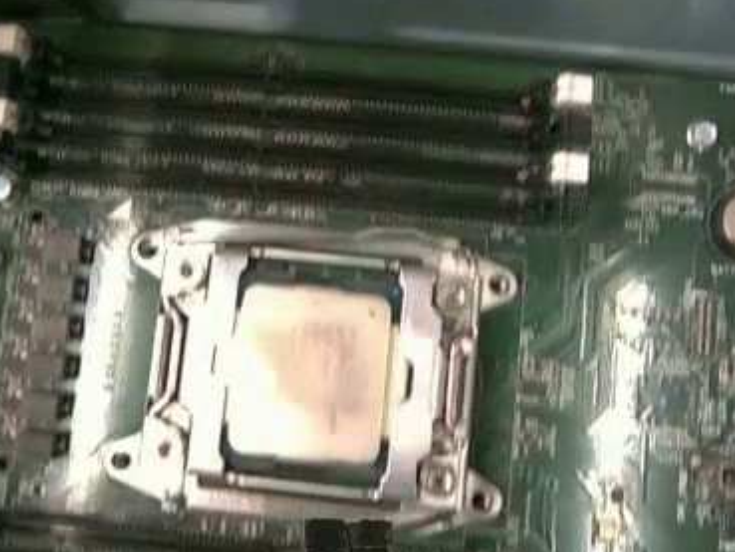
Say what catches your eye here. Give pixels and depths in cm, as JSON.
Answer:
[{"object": "cpu cover", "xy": [449, 299], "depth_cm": 20.7}, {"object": "green motherboard", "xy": [664, 365], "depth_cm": 21.4}]

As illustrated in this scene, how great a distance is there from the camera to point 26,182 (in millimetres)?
208

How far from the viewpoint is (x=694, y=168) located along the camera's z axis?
0.722 ft

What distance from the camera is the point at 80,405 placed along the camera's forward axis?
0.666 ft

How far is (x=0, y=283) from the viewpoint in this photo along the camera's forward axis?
20.5 cm

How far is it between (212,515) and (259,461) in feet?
0.061

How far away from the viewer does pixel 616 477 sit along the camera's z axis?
21.0cm

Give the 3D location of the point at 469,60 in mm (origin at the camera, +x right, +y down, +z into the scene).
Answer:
(27, -59, 218)

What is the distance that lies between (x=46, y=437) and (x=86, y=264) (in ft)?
0.152

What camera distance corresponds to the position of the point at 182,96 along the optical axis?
21.3 cm

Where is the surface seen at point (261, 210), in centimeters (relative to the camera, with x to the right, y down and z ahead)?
(-2.9, -1.8, 21.1)

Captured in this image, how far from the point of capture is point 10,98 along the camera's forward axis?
0.195 meters

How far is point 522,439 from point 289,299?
0.231 ft

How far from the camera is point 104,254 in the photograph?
208 millimetres

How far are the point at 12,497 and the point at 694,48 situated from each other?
21.3 centimetres
